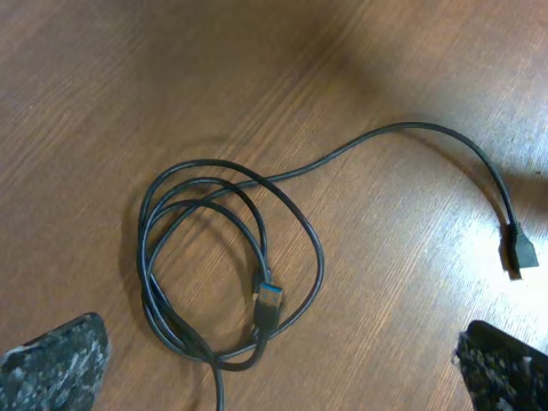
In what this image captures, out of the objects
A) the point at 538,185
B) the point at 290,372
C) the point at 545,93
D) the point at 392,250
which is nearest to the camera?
the point at 290,372

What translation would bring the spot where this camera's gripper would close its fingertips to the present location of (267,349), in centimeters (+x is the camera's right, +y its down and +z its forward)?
(-0.9, 8.6, 21.2)

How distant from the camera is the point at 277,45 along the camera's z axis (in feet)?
1.301

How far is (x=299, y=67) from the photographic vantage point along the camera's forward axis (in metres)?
0.388

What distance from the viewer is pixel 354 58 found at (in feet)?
1.289

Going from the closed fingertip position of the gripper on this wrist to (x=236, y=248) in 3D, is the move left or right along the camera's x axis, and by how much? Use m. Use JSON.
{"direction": "left", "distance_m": 0.036}

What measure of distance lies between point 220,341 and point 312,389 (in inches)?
3.30

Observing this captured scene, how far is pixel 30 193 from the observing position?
1.127ft

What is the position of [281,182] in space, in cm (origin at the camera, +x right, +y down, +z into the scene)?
(0.7, -2.2, 35.0)

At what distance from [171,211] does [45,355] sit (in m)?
0.273

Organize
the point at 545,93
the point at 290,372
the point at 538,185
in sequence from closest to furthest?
the point at 290,372 < the point at 538,185 < the point at 545,93

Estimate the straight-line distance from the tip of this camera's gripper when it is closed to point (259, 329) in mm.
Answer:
225

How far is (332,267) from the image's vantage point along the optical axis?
0.327m

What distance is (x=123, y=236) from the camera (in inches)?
13.11

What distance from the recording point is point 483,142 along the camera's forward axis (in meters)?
0.366

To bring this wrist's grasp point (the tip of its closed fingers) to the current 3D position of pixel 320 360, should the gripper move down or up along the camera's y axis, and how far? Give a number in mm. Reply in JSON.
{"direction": "down", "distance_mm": 94}

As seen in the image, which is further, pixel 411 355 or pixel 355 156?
pixel 355 156

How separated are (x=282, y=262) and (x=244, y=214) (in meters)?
0.056

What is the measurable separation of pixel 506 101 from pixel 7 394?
1.494ft

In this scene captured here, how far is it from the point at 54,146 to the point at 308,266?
10.37 inches

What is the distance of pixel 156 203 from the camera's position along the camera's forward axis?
1.091 ft

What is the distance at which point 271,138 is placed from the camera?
14.31 inches

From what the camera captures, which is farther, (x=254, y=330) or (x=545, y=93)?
(x=545, y=93)

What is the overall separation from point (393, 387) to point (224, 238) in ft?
0.624

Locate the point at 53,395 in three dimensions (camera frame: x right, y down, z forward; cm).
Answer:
(-4.5, 3.8, 7.6)

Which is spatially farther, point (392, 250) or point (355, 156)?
point (355, 156)

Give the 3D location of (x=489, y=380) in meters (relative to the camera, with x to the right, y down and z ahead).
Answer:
(0.050, 0.041, 0.083)
